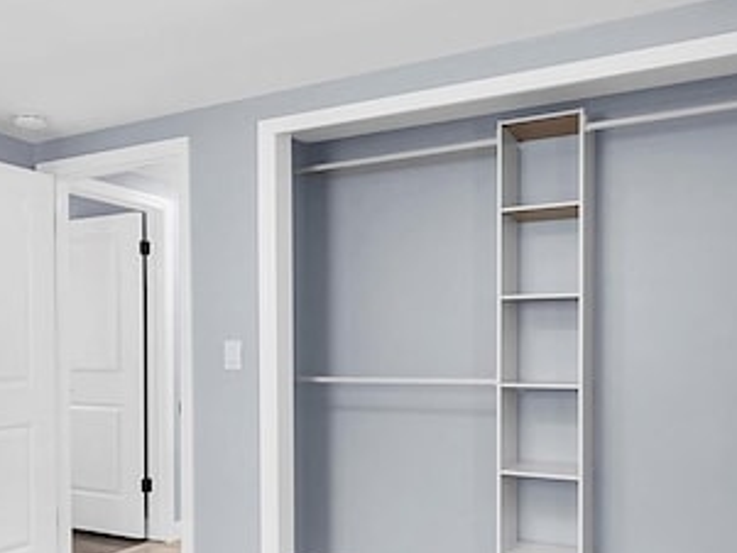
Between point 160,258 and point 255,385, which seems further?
point 160,258

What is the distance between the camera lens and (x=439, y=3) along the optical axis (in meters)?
2.88

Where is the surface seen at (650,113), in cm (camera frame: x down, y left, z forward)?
(-64, -112, 364)

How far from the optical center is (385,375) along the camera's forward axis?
13.7 feet

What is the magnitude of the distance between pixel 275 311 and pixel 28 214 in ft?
4.63

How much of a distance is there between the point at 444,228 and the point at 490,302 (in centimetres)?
42

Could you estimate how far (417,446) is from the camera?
4081mm

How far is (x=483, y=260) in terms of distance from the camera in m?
4.01

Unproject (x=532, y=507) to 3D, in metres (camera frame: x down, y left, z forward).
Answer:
(1.06, -0.74, 3.81)

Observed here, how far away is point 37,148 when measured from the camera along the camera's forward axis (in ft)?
14.0

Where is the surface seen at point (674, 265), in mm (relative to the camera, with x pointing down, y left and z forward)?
(-28, -1233, 3627)

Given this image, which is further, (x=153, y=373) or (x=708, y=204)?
(x=153, y=373)

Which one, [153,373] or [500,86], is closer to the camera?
[500,86]

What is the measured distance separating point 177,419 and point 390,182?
7.45 feet

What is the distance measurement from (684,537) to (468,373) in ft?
3.72

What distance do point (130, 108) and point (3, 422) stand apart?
5.26 ft

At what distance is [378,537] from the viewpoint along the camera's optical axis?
4.12m

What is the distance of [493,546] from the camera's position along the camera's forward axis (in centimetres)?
388

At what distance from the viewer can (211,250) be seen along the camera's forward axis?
3.74 m

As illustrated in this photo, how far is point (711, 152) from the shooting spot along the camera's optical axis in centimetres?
361

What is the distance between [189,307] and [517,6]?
187cm
